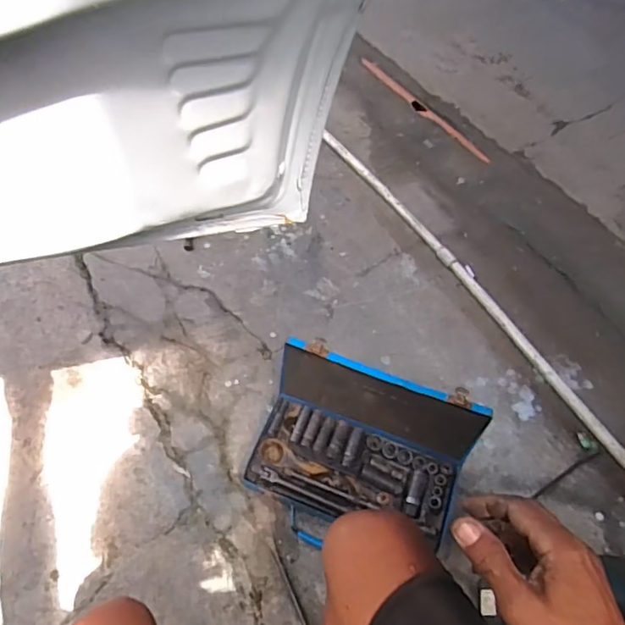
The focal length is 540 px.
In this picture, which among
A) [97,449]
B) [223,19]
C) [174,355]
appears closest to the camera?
[223,19]

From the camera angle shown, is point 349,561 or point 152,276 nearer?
point 349,561

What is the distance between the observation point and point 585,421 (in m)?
0.885

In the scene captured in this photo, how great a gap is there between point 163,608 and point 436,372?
557 mm

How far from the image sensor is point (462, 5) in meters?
1.537

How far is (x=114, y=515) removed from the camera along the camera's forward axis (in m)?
0.798

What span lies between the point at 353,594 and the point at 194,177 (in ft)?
1.282

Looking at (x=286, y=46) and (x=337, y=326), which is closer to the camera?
(x=286, y=46)

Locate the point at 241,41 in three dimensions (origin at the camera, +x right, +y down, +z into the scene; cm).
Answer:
(-3.7, -14.2, 28.3)

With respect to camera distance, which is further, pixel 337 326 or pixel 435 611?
pixel 337 326

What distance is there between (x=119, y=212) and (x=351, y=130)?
1.050m

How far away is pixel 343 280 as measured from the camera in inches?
41.61

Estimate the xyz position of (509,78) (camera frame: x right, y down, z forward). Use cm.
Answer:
(52.1, -61.9, 143.2)

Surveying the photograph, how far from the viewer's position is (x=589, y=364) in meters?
0.985

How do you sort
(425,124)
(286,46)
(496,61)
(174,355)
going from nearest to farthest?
(286,46) < (174,355) < (425,124) < (496,61)

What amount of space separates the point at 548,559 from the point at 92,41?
40.5 centimetres

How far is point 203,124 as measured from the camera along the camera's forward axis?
0.327m

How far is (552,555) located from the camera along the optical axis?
0.360 metres

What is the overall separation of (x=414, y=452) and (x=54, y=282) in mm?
728

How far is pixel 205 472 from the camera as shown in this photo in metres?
0.823

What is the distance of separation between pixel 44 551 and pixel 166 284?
0.481m

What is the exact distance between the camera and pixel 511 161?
1.246 meters

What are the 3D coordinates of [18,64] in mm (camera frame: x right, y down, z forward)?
(-134, -113, 247)
